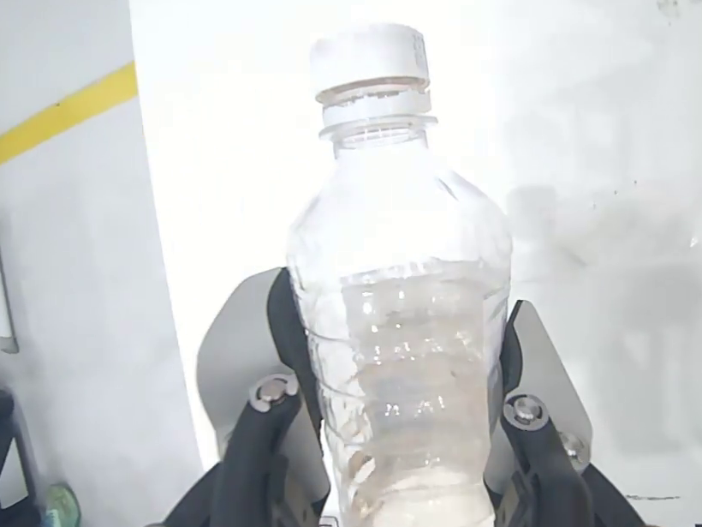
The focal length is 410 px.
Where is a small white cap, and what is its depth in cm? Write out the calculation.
Location: (375, 50)
Edge pixels: (311, 68), (425, 52)
Span in pixels = √((425 - 311)² + (68 - 52)²) = 115 px
True span ≈ 2.9 cm
Depth = focal length × true span / span in pixels = 410 × 2.9 / 115 = 10.3 cm
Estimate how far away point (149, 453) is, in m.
1.242
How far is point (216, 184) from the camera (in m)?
0.331
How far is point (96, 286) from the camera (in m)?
1.234
